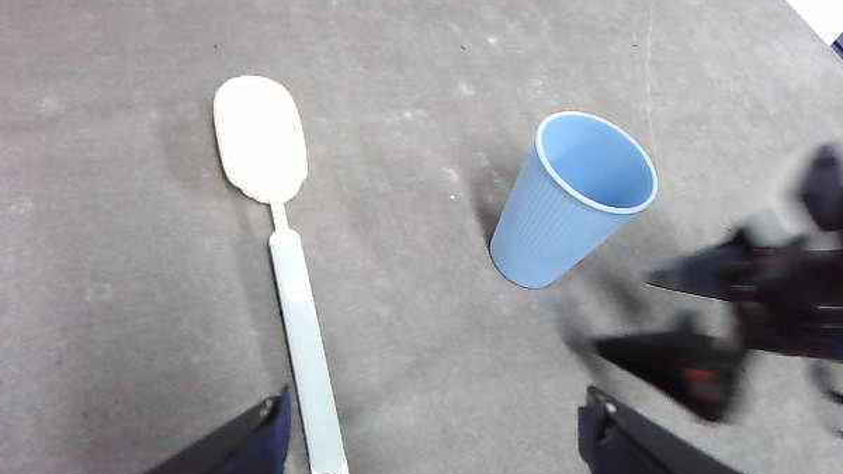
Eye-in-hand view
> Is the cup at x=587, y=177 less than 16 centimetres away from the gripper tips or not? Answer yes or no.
No.
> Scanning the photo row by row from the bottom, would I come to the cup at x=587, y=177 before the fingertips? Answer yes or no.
No.
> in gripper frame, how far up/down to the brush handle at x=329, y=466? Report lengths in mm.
Down by 142 millimetres.
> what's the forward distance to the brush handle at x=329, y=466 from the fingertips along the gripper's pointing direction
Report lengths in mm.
181 millimetres.
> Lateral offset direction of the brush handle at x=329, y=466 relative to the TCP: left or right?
Left.
